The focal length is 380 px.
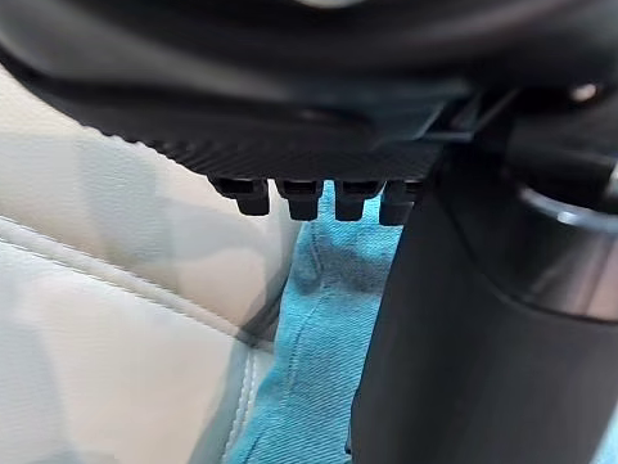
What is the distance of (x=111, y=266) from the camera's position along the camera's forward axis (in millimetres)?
188

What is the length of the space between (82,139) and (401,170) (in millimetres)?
164

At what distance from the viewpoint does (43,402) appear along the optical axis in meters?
0.167

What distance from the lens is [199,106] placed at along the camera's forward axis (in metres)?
0.054

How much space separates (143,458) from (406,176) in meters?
0.209

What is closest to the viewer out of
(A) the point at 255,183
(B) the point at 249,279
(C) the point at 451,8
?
(C) the point at 451,8

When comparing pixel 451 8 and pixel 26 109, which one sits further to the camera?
pixel 26 109

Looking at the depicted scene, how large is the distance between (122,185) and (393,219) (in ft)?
0.462

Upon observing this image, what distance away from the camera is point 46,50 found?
0.051 m

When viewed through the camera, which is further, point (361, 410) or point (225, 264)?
point (225, 264)

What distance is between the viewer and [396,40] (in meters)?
0.045

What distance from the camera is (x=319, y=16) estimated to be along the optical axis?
0.044 m

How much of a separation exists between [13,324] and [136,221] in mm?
66

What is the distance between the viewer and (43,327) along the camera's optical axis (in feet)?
0.551

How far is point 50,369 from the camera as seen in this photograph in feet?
0.556

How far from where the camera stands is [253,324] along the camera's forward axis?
0.253 meters

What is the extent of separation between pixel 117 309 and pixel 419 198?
0.175m

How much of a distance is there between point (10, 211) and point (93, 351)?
2.71 inches

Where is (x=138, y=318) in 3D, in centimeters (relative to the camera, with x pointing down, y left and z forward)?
(4.4, 8.6, 19.6)

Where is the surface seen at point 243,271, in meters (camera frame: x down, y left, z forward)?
(0.026, 0.042, 0.246)

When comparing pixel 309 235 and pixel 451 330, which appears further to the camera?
pixel 309 235

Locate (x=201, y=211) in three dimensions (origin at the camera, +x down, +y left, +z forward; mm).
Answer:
(-11, 61, 223)

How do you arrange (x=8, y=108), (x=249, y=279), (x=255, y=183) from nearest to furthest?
(x=255, y=183), (x=8, y=108), (x=249, y=279)
